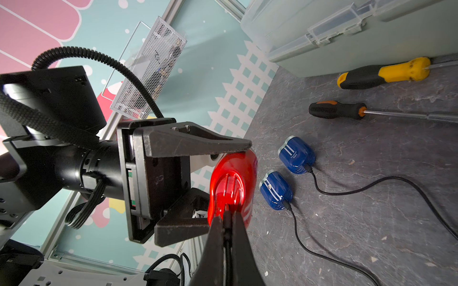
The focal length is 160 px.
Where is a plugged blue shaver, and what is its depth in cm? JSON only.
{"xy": [296, 154], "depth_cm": 29.6}
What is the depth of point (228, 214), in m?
0.092
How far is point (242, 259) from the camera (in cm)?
6.4
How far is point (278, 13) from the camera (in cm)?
27.6
